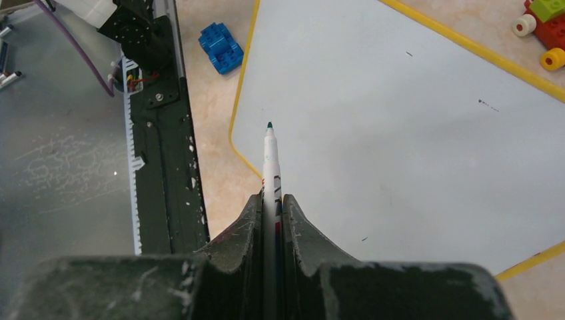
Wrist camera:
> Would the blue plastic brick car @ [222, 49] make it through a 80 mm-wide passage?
yes
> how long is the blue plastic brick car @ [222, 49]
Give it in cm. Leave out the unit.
9.1
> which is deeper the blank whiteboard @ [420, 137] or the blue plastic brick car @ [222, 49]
blue plastic brick car
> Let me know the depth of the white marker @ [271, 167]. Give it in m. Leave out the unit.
0.151
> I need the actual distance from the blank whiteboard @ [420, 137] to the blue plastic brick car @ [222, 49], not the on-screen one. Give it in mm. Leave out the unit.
386
